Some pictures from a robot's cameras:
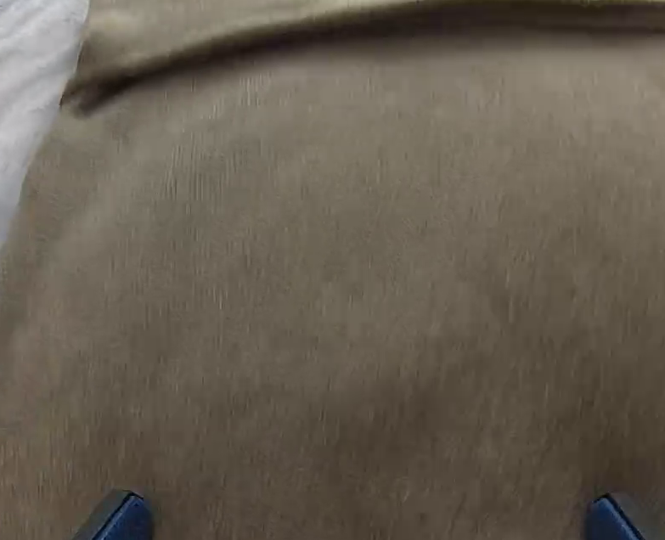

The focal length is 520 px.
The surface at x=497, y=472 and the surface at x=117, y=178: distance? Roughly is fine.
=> ~0.14 m
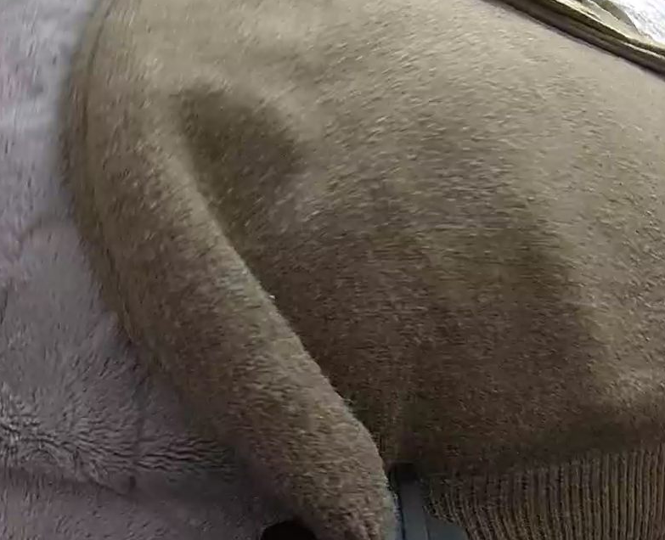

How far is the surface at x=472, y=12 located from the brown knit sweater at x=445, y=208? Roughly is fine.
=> ~0.15 m
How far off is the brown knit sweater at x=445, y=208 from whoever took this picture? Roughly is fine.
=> ~0.13 m
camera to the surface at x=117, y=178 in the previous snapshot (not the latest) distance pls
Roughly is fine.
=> ~0.16 m
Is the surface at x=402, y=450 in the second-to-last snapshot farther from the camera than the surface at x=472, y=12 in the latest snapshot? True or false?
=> False
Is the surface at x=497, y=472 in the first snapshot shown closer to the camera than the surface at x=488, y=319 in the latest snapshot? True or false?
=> True
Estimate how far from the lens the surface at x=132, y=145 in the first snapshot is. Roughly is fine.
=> ~0.17 m
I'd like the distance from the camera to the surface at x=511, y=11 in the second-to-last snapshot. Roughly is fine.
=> ~0.19 m
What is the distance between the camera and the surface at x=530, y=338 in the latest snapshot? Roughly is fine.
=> ~0.12 m
